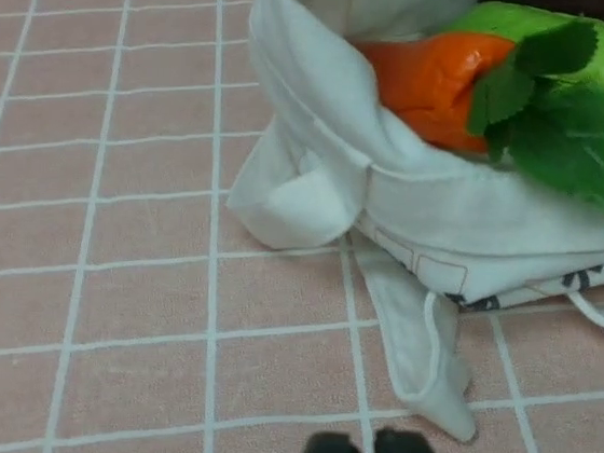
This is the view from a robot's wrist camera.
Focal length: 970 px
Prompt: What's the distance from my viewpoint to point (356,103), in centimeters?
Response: 27.8 cm.

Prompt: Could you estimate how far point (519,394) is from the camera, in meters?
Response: 0.301 m.

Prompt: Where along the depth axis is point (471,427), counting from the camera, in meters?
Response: 0.288 m.

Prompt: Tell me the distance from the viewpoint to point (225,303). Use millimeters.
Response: 337 mm.

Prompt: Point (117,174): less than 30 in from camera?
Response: Yes.

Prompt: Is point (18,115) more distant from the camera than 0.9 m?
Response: No.

